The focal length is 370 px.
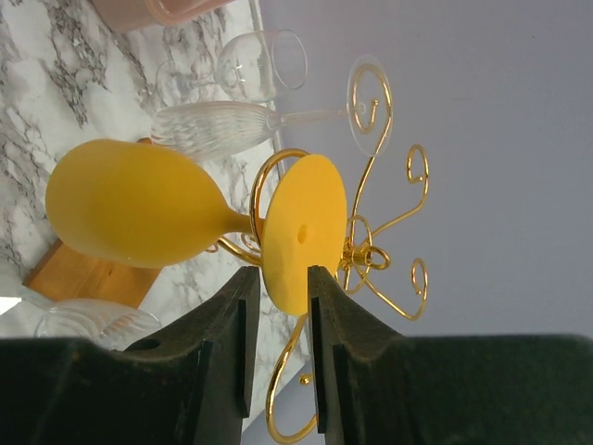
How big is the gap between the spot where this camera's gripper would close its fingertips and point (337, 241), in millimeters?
57

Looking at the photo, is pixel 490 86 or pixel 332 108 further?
pixel 332 108

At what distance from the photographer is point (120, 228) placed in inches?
7.93

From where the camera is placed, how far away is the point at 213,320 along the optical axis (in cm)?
8.7

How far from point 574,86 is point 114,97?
21.33 inches

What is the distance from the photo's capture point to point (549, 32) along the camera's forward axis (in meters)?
0.414

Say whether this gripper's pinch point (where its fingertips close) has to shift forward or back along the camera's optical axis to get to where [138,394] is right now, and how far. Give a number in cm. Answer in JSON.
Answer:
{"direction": "back", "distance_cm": 10.4}

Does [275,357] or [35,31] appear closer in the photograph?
[35,31]

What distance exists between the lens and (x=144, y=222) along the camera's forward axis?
198mm

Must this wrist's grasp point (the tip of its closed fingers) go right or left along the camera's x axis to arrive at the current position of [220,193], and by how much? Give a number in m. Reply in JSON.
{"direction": "left", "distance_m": 0.040}

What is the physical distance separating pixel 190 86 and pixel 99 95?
13.3 cm

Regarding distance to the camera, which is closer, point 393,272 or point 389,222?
point 389,222

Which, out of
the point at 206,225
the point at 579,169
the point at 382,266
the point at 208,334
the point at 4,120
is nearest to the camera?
the point at 208,334

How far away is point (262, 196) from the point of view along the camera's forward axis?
0.658 meters

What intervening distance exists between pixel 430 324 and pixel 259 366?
0.321m

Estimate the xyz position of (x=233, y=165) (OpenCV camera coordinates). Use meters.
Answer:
(-0.106, -0.097, 0.597)

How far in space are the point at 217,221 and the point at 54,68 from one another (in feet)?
1.064

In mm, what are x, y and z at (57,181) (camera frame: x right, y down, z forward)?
(-147, -26, 220)

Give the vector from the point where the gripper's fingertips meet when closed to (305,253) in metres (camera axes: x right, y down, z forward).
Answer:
(0.009, -0.006, 0.025)

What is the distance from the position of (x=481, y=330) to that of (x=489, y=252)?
0.140 meters

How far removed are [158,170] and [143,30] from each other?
35.4 centimetres

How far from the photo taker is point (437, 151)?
0.534 metres

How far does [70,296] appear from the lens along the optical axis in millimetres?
385

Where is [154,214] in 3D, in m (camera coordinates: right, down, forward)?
(-0.078, -0.005, 0.196)

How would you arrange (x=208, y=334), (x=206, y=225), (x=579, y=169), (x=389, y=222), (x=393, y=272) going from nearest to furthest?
1. (x=208, y=334)
2. (x=206, y=225)
3. (x=579, y=169)
4. (x=389, y=222)
5. (x=393, y=272)

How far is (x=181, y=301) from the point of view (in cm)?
52.9

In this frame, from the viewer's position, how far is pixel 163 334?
0.260ft
